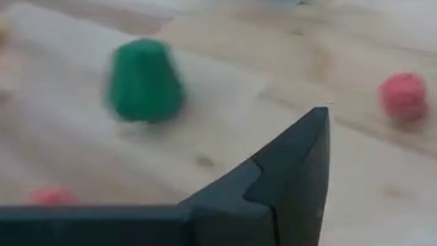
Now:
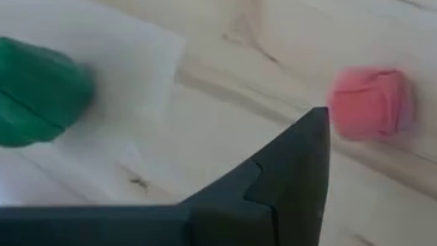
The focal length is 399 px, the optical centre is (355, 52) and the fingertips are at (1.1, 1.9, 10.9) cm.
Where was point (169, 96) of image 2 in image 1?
[250, 105]
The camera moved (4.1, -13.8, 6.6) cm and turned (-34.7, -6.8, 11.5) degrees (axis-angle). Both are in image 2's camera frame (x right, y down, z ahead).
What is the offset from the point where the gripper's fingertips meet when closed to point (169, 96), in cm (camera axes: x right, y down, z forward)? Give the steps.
Match in image 1: (250, 105)
Lens distortion: small
Without the rotation = (250, 105) rotated by (34.7, 6.8, -11.5) degrees = (280, -131)
Shift in y = -131 − 96 = -227 px
Pixels from centre = -131 − 52 = -183 px
Depth = (focal length × move down − pixels from centre × move ahead) / shift = (399 × (-13.8) − (-183) × 6.6) / (-227) = (-5506.2 − (-1207.8)) / (-227) = -4298.4 / (-227) = 18.9 cm
Right of the camera = (x − centre x) × depth / focal length = (169 − 355) × 18.9 / 399 = -8.8 cm
Down from the camera = (y − centre y) × depth / focal length = (96 − 52) × 18.9 / 399 = 2.1 cm
Offset = (right, down, depth) − fingertips = (-8.8, 2.1, 18.9) − (1.1, 1.9, 10.9) = (-9.9, 0.2, 8.0) cm
Between the fingers? no
